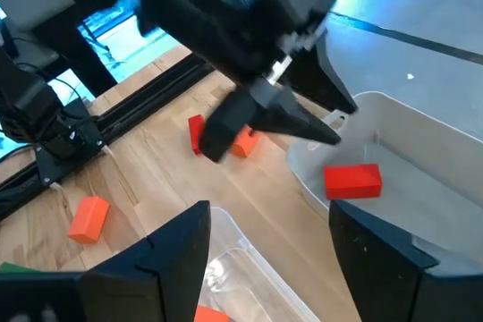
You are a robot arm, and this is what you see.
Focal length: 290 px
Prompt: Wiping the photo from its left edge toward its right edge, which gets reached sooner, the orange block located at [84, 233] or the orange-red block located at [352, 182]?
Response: The orange block

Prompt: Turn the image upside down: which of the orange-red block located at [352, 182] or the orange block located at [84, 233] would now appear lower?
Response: The orange-red block

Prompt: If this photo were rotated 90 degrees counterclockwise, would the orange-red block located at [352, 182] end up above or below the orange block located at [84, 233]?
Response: Above

